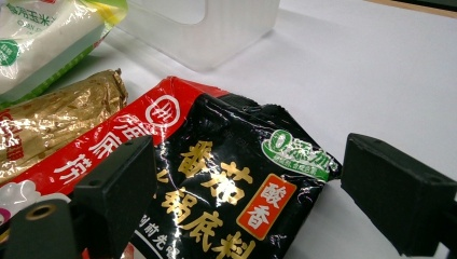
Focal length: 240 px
<question>Tell which is farther away: the gold packet @ [44, 121] or the orange label.</question>
<answer>gold packet</answer>
<question>the orange label, width
[cm]</question>
<answer>1.5</answer>
<question>I need the length of the orange label. [cm]</question>
<answer>3.1</answer>
